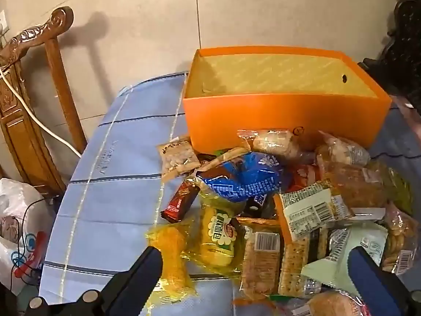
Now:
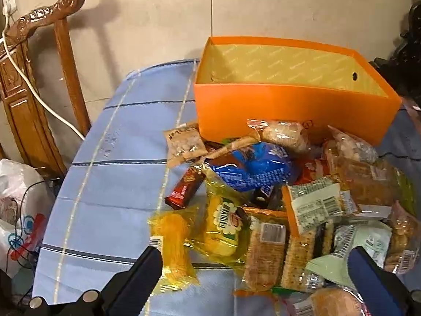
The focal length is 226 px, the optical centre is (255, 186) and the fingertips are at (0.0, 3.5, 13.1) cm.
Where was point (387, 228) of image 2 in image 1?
[382, 229]
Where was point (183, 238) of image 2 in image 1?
[180, 251]
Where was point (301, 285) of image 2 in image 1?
[298, 291]
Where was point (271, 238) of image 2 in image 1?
[266, 246]
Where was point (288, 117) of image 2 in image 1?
[278, 125]
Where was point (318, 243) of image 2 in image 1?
[313, 248]
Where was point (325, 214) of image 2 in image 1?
[318, 220]
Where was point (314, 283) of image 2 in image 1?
[311, 288]
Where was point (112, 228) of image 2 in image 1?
[111, 243]
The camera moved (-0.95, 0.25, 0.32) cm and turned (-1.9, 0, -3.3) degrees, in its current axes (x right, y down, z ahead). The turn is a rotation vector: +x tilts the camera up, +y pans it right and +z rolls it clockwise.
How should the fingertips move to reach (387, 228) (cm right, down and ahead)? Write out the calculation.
Match in image 1: (382, 229)
Lens distortion: too large to triangulate
Depth ≈ 23.8 cm
Right of the camera ≈ 16.2 cm
Down from the camera ≈ 5.0 cm
Offset = (right, down, depth) − fingertips = (16.2, 5.0, 23.8) − (0.0, 3.5, 13.1) = (16.2, 1.5, 10.7) cm
Between the fingers? no
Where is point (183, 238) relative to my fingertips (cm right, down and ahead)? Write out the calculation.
Match in image 1: (180, 251)
Lens distortion: small
Without the rotation = (180, 251) rotated by (1.9, 0, 3.3) degrees = (177, 239)
Shift in x = 177 − 183 = -6 px, too small to triangulate
Depth ≈ 24.0 cm
Right of the camera ≈ -8.0 cm
Down from the camera ≈ 5.8 cm
Offset = (right, down, depth) − fingertips = (-8.0, 5.8, 24.0) − (0.0, 3.5, 13.1) = (-8.0, 2.3, 10.9) cm
Between the fingers? no
